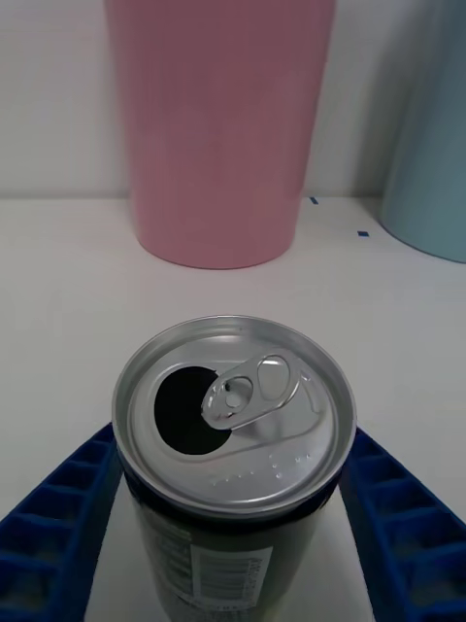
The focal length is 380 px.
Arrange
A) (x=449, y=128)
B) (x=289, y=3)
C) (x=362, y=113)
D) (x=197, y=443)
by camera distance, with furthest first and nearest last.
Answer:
(x=362, y=113), (x=449, y=128), (x=289, y=3), (x=197, y=443)

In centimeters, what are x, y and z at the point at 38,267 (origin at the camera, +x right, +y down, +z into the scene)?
(-15.9, -3.7, 31.3)

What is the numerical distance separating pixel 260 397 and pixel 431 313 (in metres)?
0.241

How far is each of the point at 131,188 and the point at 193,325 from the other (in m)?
0.247

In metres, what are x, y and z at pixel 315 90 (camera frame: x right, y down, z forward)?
(0.059, -0.156, 0.266)

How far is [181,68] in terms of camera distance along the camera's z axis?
22.8 cm

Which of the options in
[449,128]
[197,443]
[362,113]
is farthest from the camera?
[362,113]

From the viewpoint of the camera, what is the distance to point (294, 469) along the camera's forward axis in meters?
0.076

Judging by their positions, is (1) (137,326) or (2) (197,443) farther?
(1) (137,326)

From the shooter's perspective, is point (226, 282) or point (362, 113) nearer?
point (226, 282)

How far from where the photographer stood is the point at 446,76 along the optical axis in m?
0.287

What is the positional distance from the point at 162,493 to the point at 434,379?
0.205m

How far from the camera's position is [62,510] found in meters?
0.094

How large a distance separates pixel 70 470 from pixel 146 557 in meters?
0.070

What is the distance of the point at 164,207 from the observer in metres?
0.292

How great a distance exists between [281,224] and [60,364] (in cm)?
19.7

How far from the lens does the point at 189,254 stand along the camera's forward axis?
31.1cm

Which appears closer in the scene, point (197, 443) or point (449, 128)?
point (197, 443)

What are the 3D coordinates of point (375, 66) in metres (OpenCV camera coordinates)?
(0.141, -0.242, 0.371)

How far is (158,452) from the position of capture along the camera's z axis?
79 mm

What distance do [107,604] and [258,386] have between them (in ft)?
0.370

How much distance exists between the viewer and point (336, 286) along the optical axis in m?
0.305

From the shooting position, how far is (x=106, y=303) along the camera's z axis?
27.8cm
